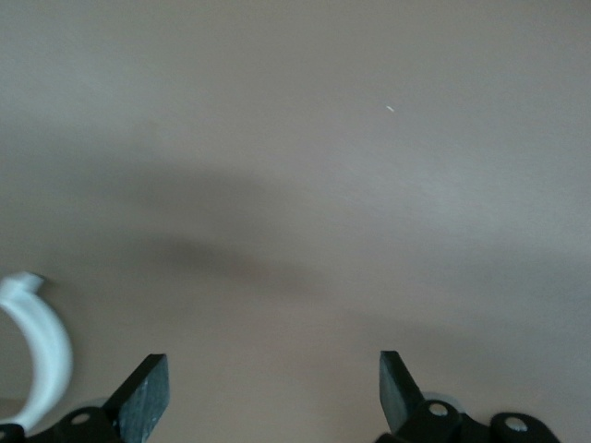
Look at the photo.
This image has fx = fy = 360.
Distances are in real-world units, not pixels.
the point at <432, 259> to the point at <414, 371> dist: 11.4 centimeters
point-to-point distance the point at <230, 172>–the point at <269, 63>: 10.1 centimeters
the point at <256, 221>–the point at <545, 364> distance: 31.9 centimeters
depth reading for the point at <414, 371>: 35.2 centimeters
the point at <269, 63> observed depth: 31.1 centimeters
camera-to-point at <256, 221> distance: 33.0 centimeters
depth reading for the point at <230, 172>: 32.4 centimeters
